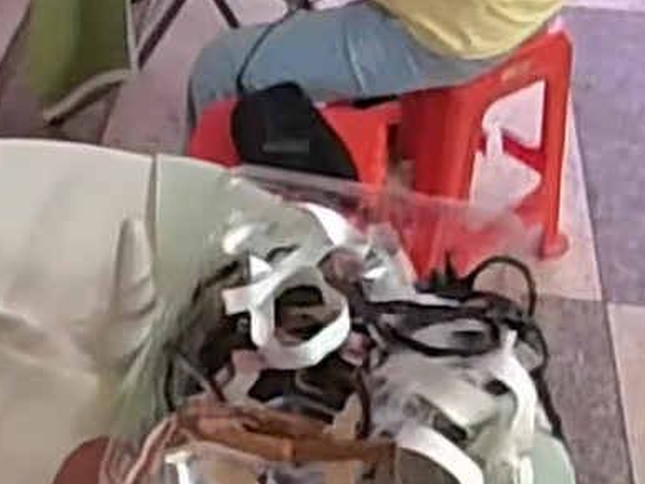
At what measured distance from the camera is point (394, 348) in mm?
887

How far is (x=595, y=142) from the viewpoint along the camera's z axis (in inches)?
96.02

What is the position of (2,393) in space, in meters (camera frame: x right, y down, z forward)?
(-0.262, 0.124, 0.935)

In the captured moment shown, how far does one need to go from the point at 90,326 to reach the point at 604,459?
3.547 ft

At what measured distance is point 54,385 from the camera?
945 mm

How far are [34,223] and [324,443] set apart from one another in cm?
42.8

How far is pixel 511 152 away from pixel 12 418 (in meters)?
1.446

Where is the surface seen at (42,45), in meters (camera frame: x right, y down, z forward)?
(-0.514, -0.362, 2.135)

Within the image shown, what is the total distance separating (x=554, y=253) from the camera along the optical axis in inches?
84.91

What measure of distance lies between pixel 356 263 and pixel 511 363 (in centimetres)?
17.1

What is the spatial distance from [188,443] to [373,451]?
5.05 inches

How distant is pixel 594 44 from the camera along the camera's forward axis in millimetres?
2827

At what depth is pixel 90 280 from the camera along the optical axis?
1042 millimetres

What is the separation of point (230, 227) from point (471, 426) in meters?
0.294

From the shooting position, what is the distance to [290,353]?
88.2 cm

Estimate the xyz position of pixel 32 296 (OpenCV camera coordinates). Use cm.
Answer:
(-25.5, 4.8, 101.2)

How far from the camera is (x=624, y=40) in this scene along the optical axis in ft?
9.275

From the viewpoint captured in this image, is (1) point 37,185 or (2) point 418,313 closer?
(2) point 418,313

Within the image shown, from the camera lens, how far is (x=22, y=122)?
2338 mm
